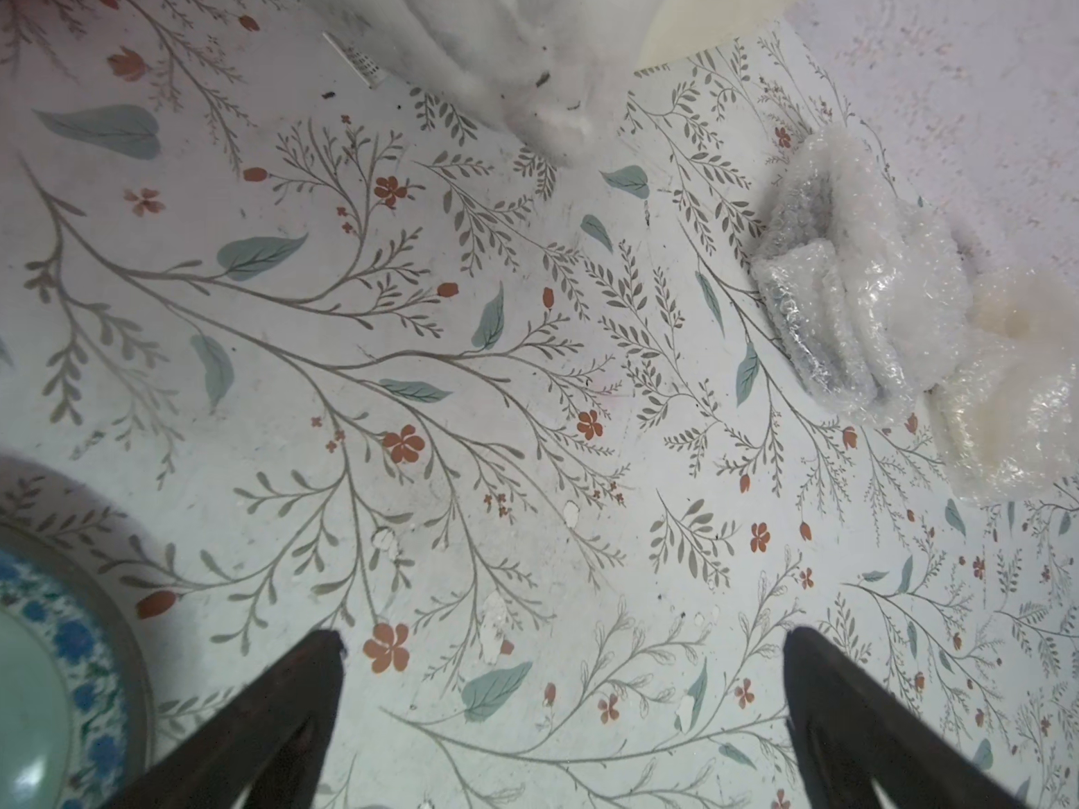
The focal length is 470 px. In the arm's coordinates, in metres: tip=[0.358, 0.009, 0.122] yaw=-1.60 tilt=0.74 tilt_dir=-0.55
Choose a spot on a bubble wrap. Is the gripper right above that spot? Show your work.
Bubble wrap: at (858, 264)
Going straight down, the gripper lands at: (476, 557)
Error right in the picture ≈ 0.204 m
Error up in the picture ≈ 0.141 m
Picture right, in the arm's axes = (cos(yaw), sin(yaw)) = (cos(-1.60), sin(-1.60)) = (-0.029, -1.000)
Picture up, in the arm's axes = (-sin(yaw), cos(yaw)) = (1.000, -0.029)
Move = error right · picture right + error up · picture up = 0.204 · (-0.029, -1.000) + 0.141 · (1.000, -0.029) = (0.135, -0.208) m
Goal = tip + move = (0.358, 0.009) + (0.135, -0.208) = (0.493, -0.199) m
Length of the move = √(0.135² + (-0.208)²) = 0.248 m
Lined up (within 0.02 m)? 0.248 ≥ 0.02, so no
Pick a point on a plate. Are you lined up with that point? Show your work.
Plate: at (45, 683)
Going straight down, the gripper lands at: (476, 557)
Error right in the picture ≈ -0.131 m
Error up in the picture ≈ -0.026 m
Picture right, in the arm's axes = (cos(yaw), sin(yaw)) = (cos(-1.60), sin(-1.60)) = (-0.029, -1.000)
Picture up, in the arm's axes = (-sin(yaw), cos(yaw)) = (1.000, -0.029)
Move = error right · picture right + error up · picture up = -0.131 · (-0.029, -1.000) + (-0.026) · (1.000, -0.029) = (-0.022, 0.132) m
Goal = tip + move = (0.358, 0.009) + (-0.022, 0.132) = (0.336, 0.141) m
Length of the move = √((-0.022)² + 0.132²) = 0.134 m
Lined up (within 0.02 m)? 0.134 ≥ 0.02, so no
